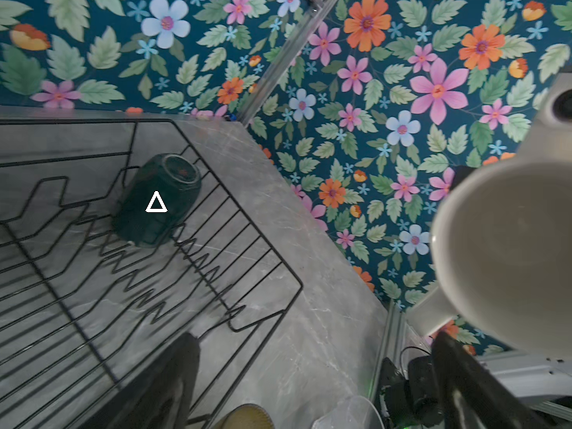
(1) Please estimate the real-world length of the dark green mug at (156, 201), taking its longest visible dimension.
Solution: My estimate is 130 millimeters.
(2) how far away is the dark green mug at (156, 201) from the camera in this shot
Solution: 323 millimeters, roughly.
